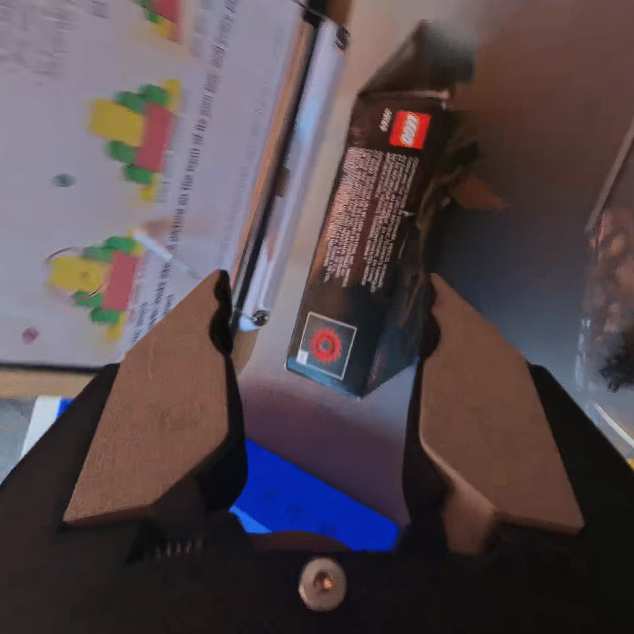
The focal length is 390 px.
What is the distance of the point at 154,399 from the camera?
8.2 cm

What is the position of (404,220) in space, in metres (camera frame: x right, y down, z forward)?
(0.041, -0.044, 0.178)

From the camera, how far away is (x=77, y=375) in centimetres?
24.2

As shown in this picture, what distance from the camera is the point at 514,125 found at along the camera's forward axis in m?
0.265

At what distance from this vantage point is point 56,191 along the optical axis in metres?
0.210

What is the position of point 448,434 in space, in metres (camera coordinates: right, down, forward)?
(0.025, 0.022, 0.074)

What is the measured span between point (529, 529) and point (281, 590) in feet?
0.124

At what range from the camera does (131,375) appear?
8.8cm

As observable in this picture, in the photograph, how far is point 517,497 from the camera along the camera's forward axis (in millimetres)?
63

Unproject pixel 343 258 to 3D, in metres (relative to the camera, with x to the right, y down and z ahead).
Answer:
(0.014, -0.028, 0.190)

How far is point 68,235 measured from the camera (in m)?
0.218

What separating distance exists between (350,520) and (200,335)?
248 millimetres

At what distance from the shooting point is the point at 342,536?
270 mm

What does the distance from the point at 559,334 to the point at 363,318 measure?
15.3 centimetres

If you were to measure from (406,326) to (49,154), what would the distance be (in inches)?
8.14

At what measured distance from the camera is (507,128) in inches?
10.52
